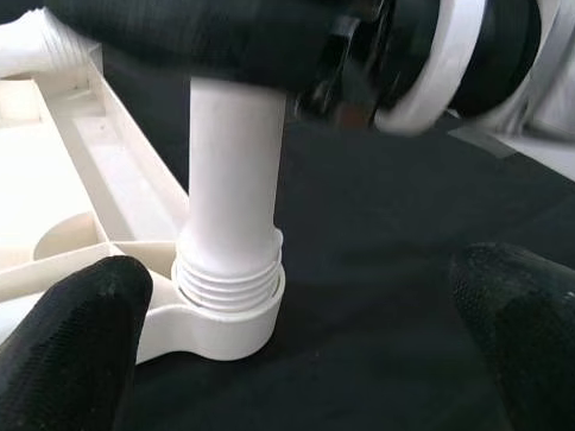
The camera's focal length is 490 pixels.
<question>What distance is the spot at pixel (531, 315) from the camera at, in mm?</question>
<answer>About 78 mm.</answer>
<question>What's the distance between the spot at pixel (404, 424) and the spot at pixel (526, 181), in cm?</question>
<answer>About 27.1 cm.</answer>
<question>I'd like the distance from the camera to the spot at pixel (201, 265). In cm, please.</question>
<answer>About 22.3 cm.</answer>
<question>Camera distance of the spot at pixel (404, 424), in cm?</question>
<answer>About 23.3 cm.</answer>
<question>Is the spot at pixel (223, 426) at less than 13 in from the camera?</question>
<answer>Yes.</answer>
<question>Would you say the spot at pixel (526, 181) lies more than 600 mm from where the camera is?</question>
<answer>No.</answer>
